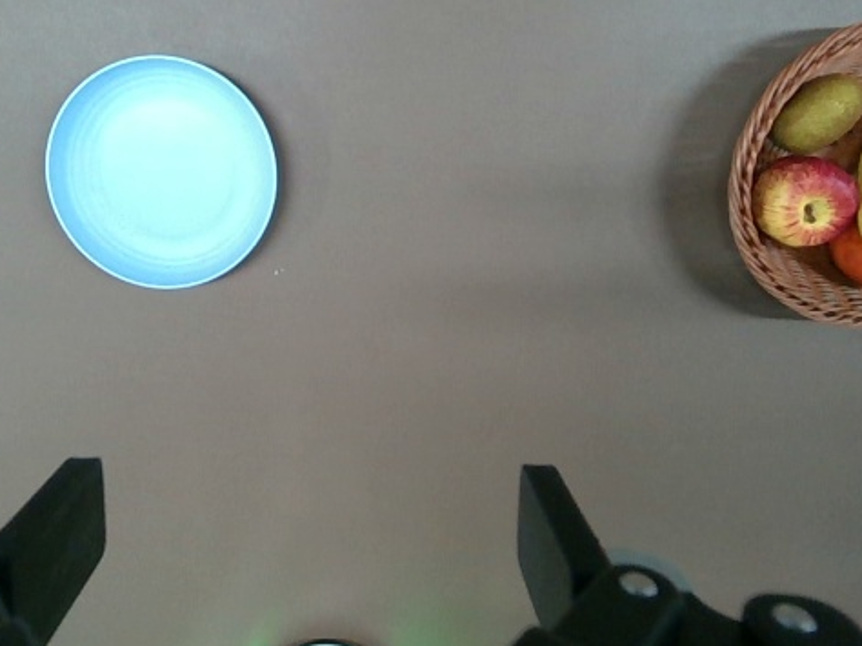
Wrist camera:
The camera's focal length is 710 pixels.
Which of the two, the light blue plate @ (159, 166) or the apple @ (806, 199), is wider in reality?
A: the light blue plate B: the apple
A: the light blue plate
What 3D move in camera directions (left/right, up/down, forward/back) takes the apple @ (806, 199) to the position of the light blue plate @ (159, 166)?
A: right 51.9 centimetres; down 3.3 centimetres; forward 7.8 centimetres B: left 51.9 centimetres; down 3.3 centimetres; forward 7.8 centimetres C: left 51.9 centimetres; up 3.3 centimetres; forward 7.8 centimetres D: right 51.9 centimetres; up 3.3 centimetres; forward 7.8 centimetres
C: left 51.9 centimetres; up 3.3 centimetres; forward 7.8 centimetres
